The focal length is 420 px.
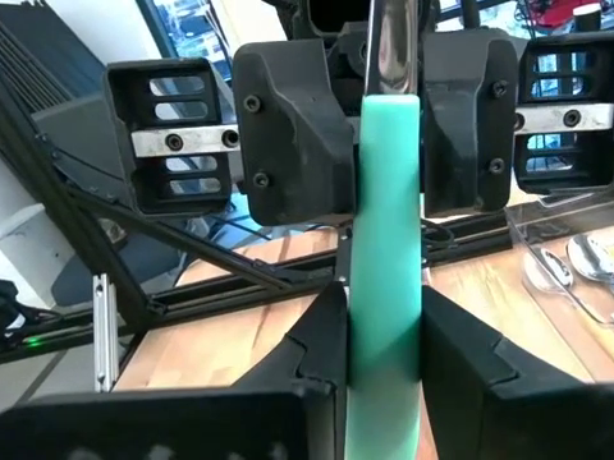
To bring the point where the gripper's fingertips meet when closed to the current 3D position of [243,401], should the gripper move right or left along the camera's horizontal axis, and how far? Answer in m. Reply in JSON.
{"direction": "left", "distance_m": 0.027}

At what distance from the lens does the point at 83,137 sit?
1.848 metres

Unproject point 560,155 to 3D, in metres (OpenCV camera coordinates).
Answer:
(0.100, -0.030, 0.153)

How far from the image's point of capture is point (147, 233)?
0.550m

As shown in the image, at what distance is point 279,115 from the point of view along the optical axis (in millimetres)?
128

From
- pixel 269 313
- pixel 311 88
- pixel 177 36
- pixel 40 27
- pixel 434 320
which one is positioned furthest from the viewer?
pixel 177 36

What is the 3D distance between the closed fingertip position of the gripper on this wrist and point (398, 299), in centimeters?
2.3

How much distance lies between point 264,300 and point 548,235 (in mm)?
383

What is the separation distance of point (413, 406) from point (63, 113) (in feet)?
6.865

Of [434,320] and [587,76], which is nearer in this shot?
[434,320]

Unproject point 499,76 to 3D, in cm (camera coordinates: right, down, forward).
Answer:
(6.0, -4.8, 12.3)

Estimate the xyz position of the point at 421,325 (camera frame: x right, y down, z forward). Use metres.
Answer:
(0.024, 0.020, 0.086)

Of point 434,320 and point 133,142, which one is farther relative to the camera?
point 133,142

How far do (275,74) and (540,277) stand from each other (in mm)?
425

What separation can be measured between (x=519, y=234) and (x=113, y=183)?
0.535 meters

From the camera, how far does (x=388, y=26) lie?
3.59 inches

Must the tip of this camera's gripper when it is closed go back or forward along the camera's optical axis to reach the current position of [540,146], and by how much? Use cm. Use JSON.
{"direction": "forward", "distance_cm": 4.7}

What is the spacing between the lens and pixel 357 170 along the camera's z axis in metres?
0.086

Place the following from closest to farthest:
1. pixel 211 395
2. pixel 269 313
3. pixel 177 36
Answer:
1. pixel 211 395
2. pixel 269 313
3. pixel 177 36

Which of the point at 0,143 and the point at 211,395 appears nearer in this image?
the point at 211,395

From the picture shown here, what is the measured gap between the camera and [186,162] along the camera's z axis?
16.9cm

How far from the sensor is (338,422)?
6.2 centimetres

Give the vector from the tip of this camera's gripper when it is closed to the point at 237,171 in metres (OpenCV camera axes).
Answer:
(-0.049, -0.041, 0.060)

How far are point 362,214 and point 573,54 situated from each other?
121mm

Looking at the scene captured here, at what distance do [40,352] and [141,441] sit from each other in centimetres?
78.0

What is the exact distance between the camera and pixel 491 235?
523 millimetres

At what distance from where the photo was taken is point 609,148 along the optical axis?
0.141 metres
